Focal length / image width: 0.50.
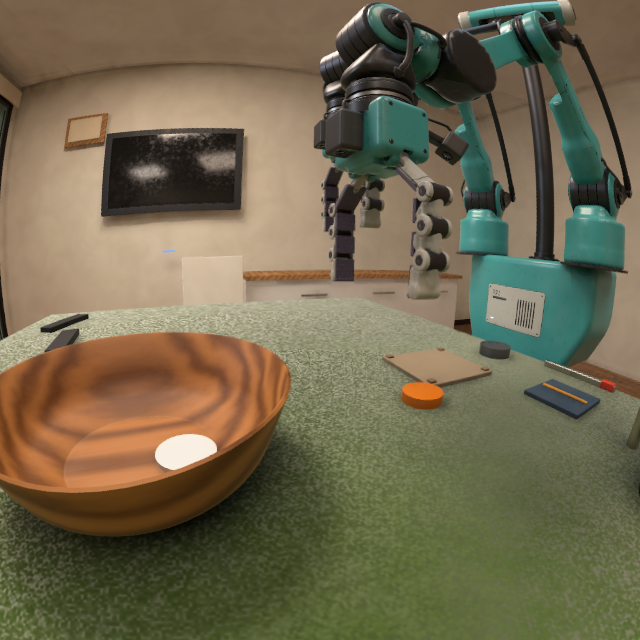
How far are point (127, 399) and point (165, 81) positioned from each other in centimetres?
346.7

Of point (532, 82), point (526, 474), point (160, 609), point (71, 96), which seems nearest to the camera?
point (160, 609)

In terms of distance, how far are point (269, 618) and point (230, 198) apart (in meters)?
3.046

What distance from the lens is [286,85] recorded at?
2763mm

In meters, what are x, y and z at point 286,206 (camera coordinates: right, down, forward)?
(-0.337, -1.140, 3.077)

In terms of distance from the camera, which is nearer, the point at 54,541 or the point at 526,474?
the point at 54,541

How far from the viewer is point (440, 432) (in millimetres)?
326

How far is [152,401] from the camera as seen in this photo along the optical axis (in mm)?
344

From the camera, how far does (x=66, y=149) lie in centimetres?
215.3

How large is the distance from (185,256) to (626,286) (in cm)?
431.0

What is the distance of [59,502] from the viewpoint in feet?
0.336

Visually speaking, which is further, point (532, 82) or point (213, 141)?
point (213, 141)

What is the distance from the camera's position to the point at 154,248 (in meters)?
2.725

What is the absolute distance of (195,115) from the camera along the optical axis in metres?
2.551

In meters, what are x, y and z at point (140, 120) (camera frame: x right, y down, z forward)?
(-1.755, -1.950, 2.370)

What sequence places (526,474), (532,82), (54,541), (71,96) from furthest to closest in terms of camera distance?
(71,96) → (532,82) → (526,474) → (54,541)

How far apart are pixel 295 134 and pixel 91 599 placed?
11.530 ft

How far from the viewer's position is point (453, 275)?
9.865 ft

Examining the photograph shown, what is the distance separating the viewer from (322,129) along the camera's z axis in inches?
14.57

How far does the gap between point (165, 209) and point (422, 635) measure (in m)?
3.113

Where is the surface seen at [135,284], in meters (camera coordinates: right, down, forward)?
(-1.776, -0.342, 2.728)

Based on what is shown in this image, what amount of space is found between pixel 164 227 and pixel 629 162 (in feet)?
15.060

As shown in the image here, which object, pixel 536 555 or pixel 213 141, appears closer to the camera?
pixel 536 555
